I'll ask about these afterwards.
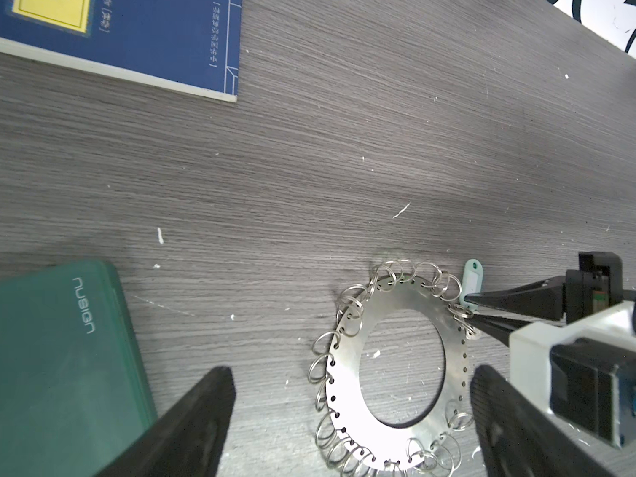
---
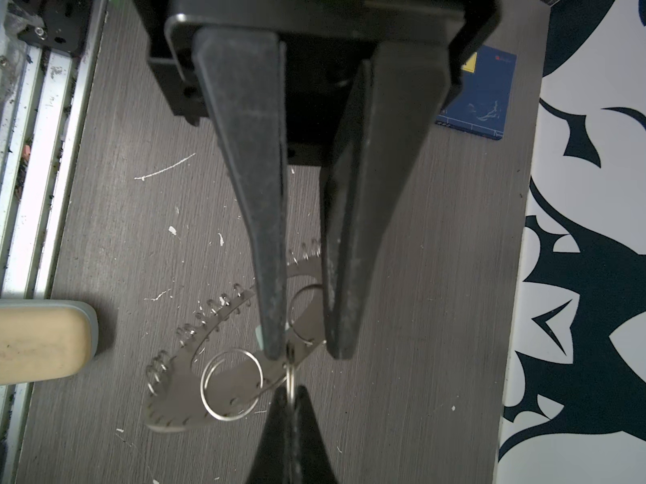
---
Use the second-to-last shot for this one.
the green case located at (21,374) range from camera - 6.0 inches.
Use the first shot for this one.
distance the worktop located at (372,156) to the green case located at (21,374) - 9.7 inches.
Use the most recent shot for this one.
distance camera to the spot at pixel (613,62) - 20.1 inches.
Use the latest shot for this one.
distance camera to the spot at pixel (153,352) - 12.3 inches.
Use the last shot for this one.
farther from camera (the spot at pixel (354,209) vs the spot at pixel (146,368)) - The spot at pixel (146,368).
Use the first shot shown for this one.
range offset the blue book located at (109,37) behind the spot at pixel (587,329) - 2.0 inches.
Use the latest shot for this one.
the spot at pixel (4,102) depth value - 10.1 inches.
